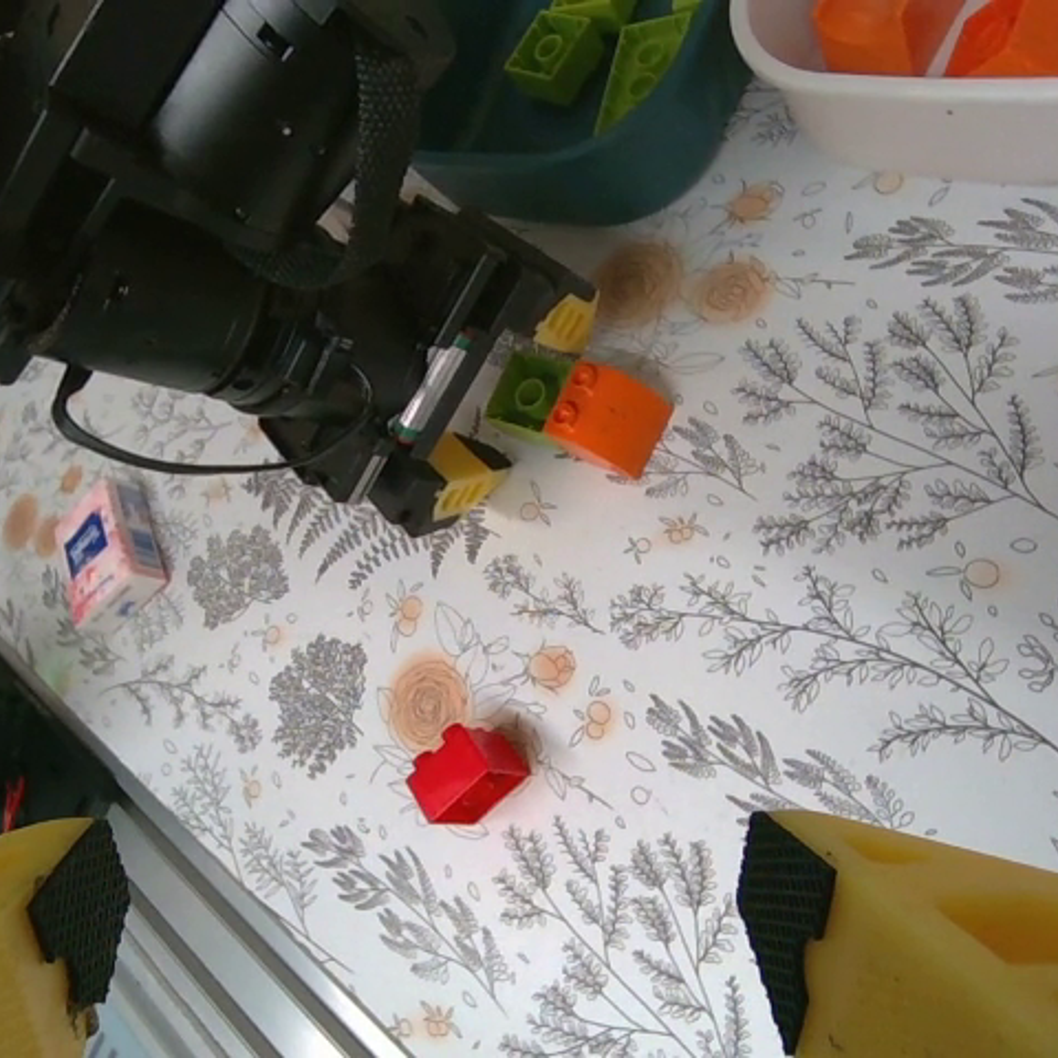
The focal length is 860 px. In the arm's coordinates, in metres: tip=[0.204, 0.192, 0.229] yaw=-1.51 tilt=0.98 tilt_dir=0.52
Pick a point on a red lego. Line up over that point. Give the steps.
Red lego: pixel (457, 781)
Spot straight below the gripper: (823, 867)
Offset right in the picture ≈ -0.110 m
Offset up in the picture ≈ 0.032 m
Picture right, in the arm's axes = (cos(yaw), sin(yaw)) = (cos(-1.51), sin(-1.51)) = (0.061, -0.998)
Picture up, in the arm's axes = (-sin(yaw), cos(yaw)) = (0.998, 0.061)
Move = offset right * picture right + offset up * picture up = -0.110 * (0.061, -0.998) + 0.032 * (0.998, 0.061) = (0.025, 0.112) m
Goal = tip + move = (0.204, 0.192) + (0.025, 0.112) = (0.229, 0.304) m
Length of the move = sqrt(0.025^2 + 0.112^2) = 0.115 m
Lined up before the move (within 0.02 m)? 0.115 >= 0.02, so no
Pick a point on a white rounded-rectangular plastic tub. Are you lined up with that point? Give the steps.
White rounded-rectangular plastic tub: pixel (1030, 131)
Spot straight below the gripper: (823, 867)
Offset right in the picture ≈ 0.101 m
Offset up in the picture ≈ 0.196 m
Picture right, in the arm's axes = (cos(yaw), sin(yaw)) = (cos(-1.51), sin(-1.51)) = (0.061, -0.998)
Picture up, in the arm's axes = (-sin(yaw), cos(yaw)) = (0.998, 0.061)
Move = offset right * picture right + offset up * picture up = 0.101 * (0.061, -0.998) + 0.196 * (0.998, 0.061) = (0.202, -0.089) m
Goal = tip + move = (0.204, 0.192) + (0.202, -0.089) = (0.406, 0.103) m
Length of the move = sqrt(0.202^2 + (-0.089)^2) = 0.221 m
Lined up (within 0.02 m)? 0.221 >= 0.02, so no
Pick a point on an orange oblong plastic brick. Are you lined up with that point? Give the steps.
Orange oblong plastic brick: pixel (893, 38)
Spot straight below the gripper: (823, 867)
Offset right in the picture ≈ 0.078 m
Offset up in the picture ≈ 0.263 m
Picture right, in the arm's axes = (cos(yaw), sin(yaw)) = (cos(-1.51), sin(-1.51)) = (0.061, -0.998)
Picture up, in the arm's axes = (-sin(yaw), cos(yaw)) = (0.998, 0.061)
Move = offset right * picture right + offset up * picture up = 0.078 * (0.061, -0.998) + 0.263 * (0.998, 0.061) = (0.267, -0.062) m
Goal = tip + move = (0.204, 0.192) + (0.267, -0.062) = (0.471, 0.130) m
Length of the move = sqrt(0.267^2 + (-0.062)^2) = 0.274 m
Lined up (within 0.02 m)? 0.274 >= 0.02, so no
